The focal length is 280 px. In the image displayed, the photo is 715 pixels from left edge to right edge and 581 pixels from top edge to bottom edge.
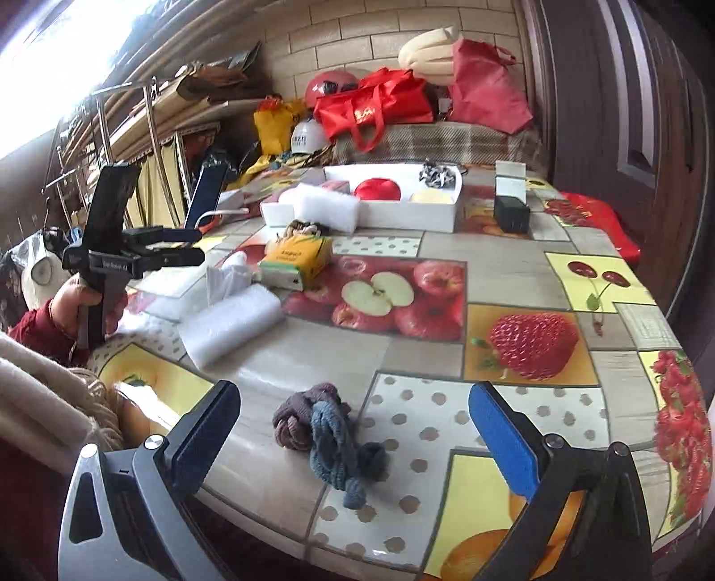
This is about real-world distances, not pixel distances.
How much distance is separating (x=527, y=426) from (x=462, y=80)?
908 millimetres

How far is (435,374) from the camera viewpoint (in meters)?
0.166

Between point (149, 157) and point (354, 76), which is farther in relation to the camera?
point (149, 157)

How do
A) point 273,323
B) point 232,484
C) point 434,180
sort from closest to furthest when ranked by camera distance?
point 232,484 < point 273,323 < point 434,180

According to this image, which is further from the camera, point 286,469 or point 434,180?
point 434,180

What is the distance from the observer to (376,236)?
1.128 ft

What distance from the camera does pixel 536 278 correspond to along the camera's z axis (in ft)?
0.748

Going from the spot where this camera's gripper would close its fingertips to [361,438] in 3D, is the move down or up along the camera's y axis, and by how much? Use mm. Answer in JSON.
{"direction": "down", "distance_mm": 37}

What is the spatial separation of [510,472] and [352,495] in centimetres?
6.3

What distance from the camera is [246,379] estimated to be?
17.7 cm

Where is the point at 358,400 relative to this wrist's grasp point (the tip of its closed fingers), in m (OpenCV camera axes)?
(0.001, 0.022, 0.030)

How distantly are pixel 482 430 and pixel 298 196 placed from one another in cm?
33.4

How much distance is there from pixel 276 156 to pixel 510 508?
1.289m

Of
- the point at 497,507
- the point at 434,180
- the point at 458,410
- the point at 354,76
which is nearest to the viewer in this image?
the point at 497,507

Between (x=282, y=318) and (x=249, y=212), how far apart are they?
0.384 m

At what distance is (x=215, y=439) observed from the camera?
8.0cm

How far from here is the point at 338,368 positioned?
0.596ft

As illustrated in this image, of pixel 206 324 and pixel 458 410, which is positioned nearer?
pixel 458 410

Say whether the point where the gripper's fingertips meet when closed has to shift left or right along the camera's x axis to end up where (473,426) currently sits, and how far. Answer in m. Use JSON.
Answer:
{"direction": "right", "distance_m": 0.064}

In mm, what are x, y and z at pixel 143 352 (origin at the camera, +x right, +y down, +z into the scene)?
(-203, 47, 206)

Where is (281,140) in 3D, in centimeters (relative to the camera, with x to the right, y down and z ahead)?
(-30.8, -68.5, 98.7)

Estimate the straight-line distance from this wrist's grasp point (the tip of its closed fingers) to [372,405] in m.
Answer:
0.036

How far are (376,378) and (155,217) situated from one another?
64.92 inches

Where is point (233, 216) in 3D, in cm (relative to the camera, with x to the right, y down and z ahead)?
(-25.3, -18.2, 51.9)

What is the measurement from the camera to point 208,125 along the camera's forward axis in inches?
40.58

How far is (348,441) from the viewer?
0.102 meters

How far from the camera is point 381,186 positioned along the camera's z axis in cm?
36.6
